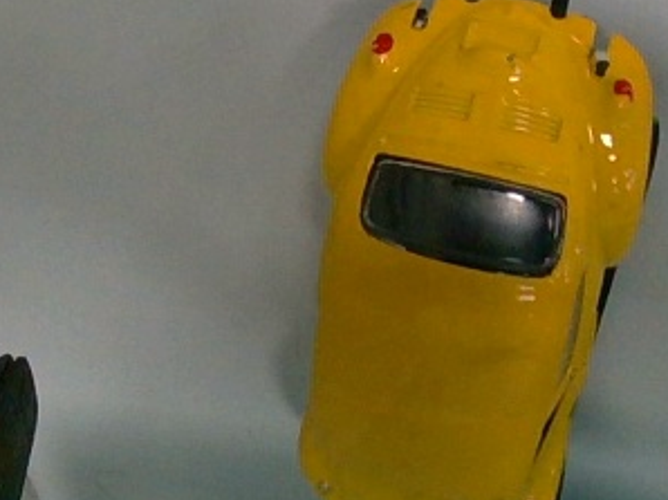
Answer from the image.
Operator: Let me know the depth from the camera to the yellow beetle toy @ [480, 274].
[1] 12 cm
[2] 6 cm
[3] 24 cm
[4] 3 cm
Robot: 1
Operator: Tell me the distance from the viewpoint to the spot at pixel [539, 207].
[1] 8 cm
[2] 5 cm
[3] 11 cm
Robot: 3
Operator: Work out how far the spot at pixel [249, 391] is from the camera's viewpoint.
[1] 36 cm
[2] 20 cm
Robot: 2
